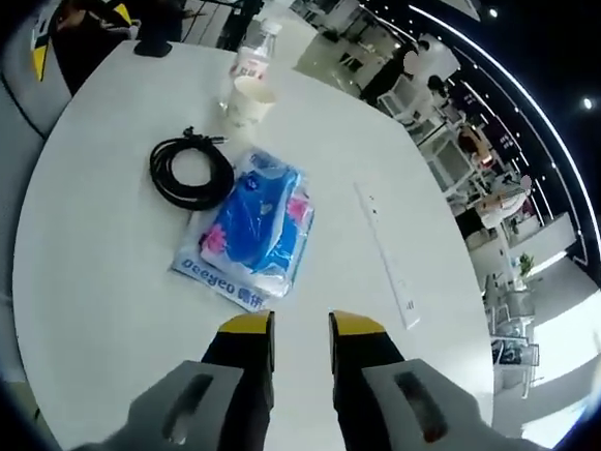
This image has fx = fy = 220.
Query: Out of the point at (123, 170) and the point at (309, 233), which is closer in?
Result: The point at (123, 170) is in front.
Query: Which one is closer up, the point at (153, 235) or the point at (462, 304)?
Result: It looks like the point at (153, 235) is nearer.
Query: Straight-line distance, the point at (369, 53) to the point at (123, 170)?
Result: Best guess: 5.209 m.
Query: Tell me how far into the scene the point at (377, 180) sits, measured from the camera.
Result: Approximately 0.485 m.
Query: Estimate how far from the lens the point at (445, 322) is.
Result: It's roughly 0.395 m from the lens.
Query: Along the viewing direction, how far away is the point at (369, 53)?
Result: About 3.478 m.
